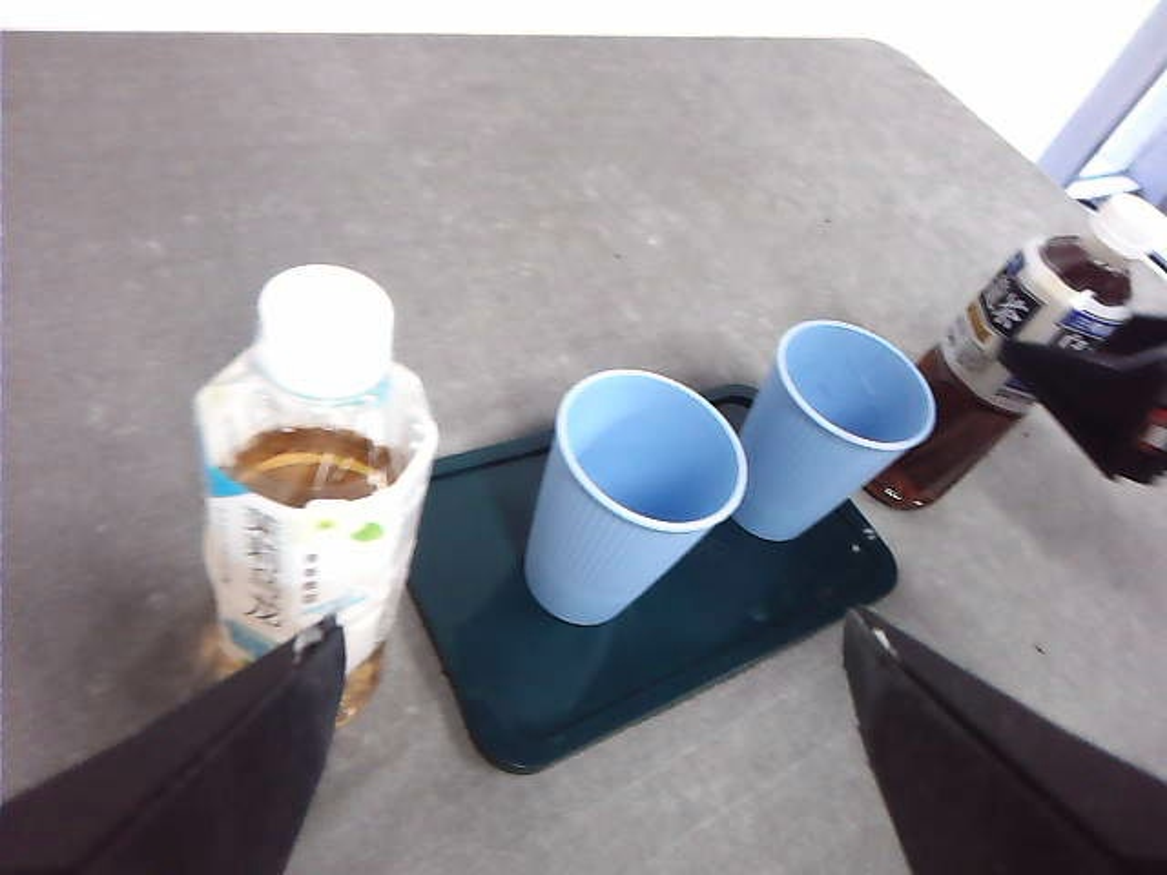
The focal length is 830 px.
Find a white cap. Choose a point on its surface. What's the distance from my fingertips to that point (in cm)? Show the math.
Where the fingertips would meet: pixel (603, 637), depth ≈ 12.3 cm
White cap: pixel (325, 318), depth ≈ 20.7 cm
Forward = object depth - fingertip depth = 20.7 - 12.3 = 8.4 cm
Right of the fingertips ≈ -6.9 cm
Down from the fingertips ≈ -6.0 cm
Total distance = sqrt(forward^2 + right^2 + down^2) = sqrt(8.4^2 + (-6.9)^2 + (-6.0)^2) = 12.4 cm
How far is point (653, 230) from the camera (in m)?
0.636
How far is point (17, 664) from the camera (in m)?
0.328
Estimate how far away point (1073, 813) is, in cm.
7.2
